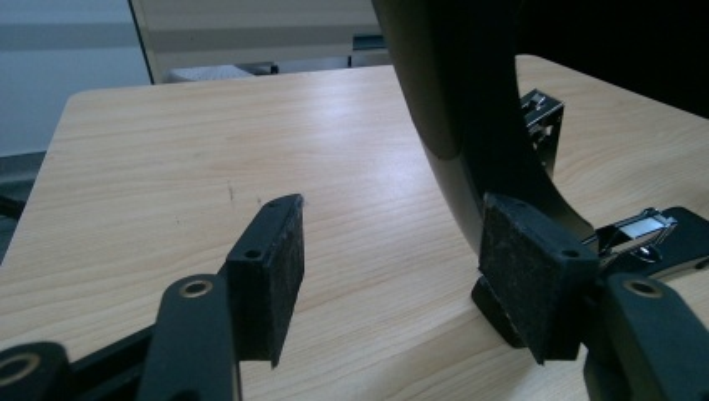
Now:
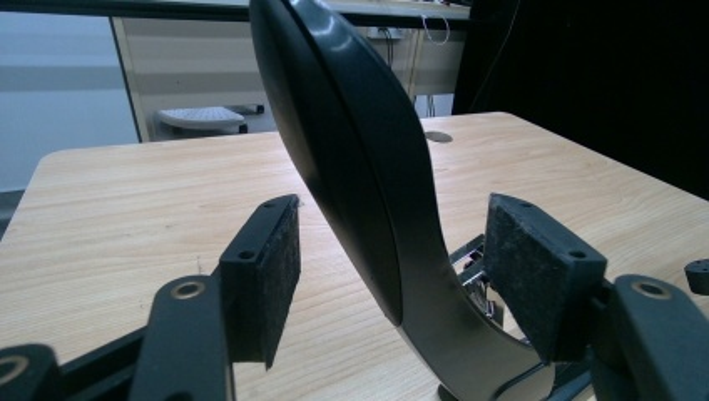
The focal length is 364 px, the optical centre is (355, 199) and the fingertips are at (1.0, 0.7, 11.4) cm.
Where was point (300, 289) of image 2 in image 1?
[330, 209]
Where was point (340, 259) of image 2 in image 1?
[368, 183]
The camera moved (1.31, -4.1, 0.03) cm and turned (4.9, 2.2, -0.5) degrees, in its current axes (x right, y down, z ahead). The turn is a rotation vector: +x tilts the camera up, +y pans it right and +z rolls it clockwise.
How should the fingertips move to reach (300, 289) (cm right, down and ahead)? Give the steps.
Match in image 1: (330, 209)
Lens distortion: small
With the camera's turn undone = (330, 209) rotated by (-4.9, -2.2, 0.5) degrees = (315, 240)
Parallax in y = 240 − 289 = -49 px
Pixels from centre = 240 − 199 = 41 px
Depth = (focal length × move down − pixels from centre × move ahead) / parallax = (364 × (-4.1) − 41 × 0.03) / (-49) = (-1492.4 − 1.23) / (-49) = -1493.63 / (-49) = 30.5 cm
Right of the camera = (x − centre x) × depth / focal length = (300 − 355) × 30.5 / 364 = -4.6 cm
Down from the camera = (y − centre y) × depth / focal length = (289 − 199) × 30.5 / 364 = 7.5 cm
From the fingertips = (right, down, depth) − fingertips = (-4.6, 7.5, 30.5) − (1.0, 0.7, 11.4) = (-5.6, 6.8, 19.1) cm
Would closing now pinch that exact spot? no
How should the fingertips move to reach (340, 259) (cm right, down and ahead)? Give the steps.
Match in image 1: (368, 183)
Lens distortion: small
With the camera's turn undone = (368, 183) rotated by (-4.9, -2.2, 0.5) degrees = (354, 214)
Parallax in y = 214 − 259 = -45 px
Pixels from centre = 214 − 199 = 15 px
Depth = (focal length × move down − pixels from centre × move ahead) / parallax = (364 × (-4.1) − 15 × 0.03) / (-45) = (-1492.4 − 0.45) / (-45) = -1492.85 / (-45) = 33.2 cm
Right of the camera = (x − centre x) × depth / focal length = (340 − 355) × 33.2 / 364 = -1.4 cm
Down from the camera = (y − centre y) × depth / focal length = (259 − 199) × 33.2 / 364 = 5.5 cm
From the fingertips = (right, down, depth) − fingertips = (-1.4, 5.5, 33.2) − (1.0, 0.7, 11.4) = (-2.4, 4.8, 21.8) cm
Would closing now pinch that exact spot? no
